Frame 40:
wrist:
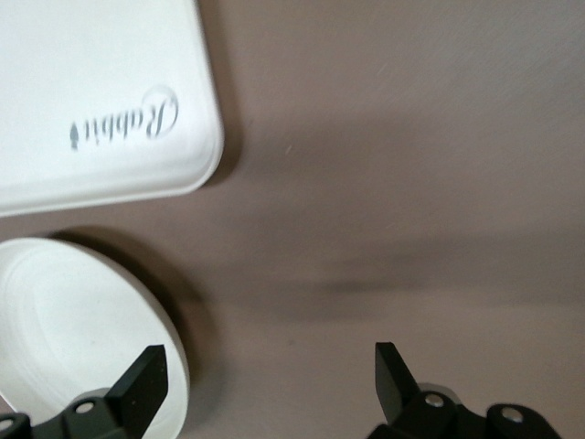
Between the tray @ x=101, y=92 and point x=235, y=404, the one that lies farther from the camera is point x=235, y=404.
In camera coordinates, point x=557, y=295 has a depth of 18.5 cm.
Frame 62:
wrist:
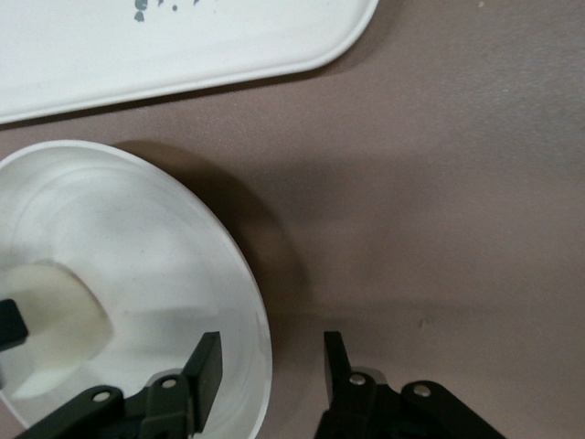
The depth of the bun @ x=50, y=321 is 19.5 cm.
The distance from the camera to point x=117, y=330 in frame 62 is 21.1 cm.
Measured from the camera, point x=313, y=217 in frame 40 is 20.7 cm away.
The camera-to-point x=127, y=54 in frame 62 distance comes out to 16.8 cm.
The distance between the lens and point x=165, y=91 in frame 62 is 16.4 cm.
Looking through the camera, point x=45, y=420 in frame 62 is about 9.7 cm away.
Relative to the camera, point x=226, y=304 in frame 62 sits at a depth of 18.4 cm.
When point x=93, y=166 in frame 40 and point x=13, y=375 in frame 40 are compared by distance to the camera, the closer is point x=93, y=166 in frame 40.
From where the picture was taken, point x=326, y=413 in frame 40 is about 24.8 cm away.
